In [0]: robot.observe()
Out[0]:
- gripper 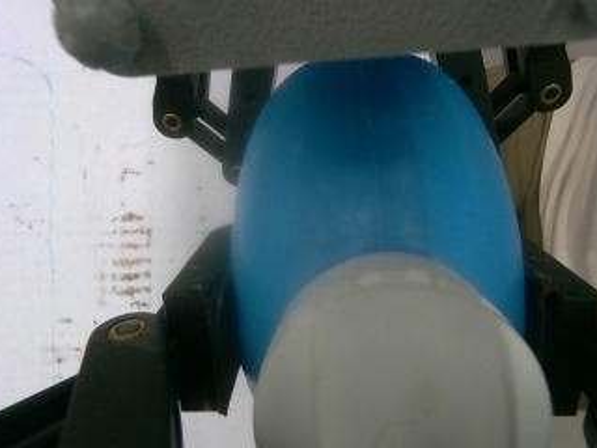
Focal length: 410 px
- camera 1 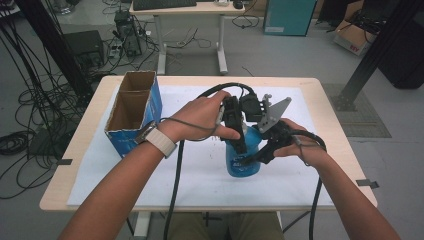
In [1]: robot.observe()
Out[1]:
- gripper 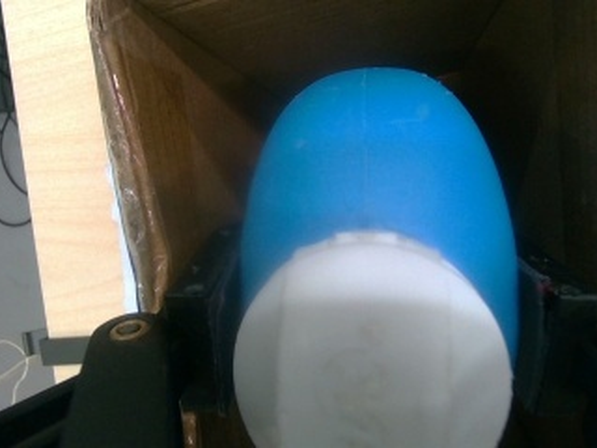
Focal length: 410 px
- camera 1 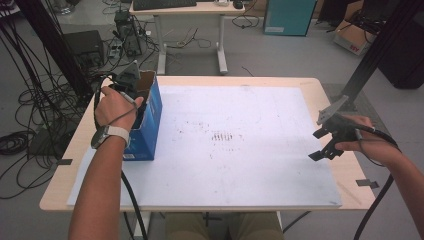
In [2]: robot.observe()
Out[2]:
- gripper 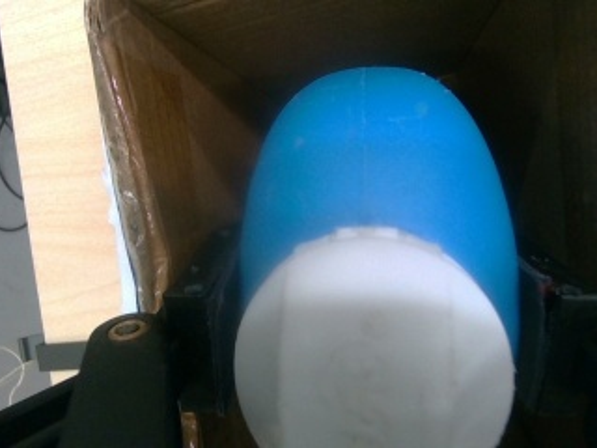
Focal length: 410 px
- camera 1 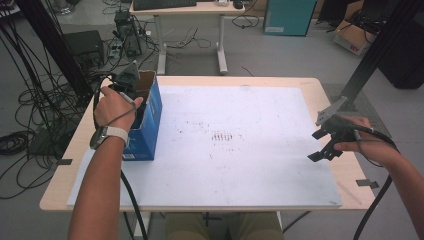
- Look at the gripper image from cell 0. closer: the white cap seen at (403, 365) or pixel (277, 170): The white cap seen at (403, 365).
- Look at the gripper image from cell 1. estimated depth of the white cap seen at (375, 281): 5.8 cm.
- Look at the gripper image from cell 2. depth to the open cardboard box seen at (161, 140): 9.7 cm.
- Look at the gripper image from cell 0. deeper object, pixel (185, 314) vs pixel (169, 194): Pixel (169, 194).
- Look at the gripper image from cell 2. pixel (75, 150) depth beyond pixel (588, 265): 22.9 cm.
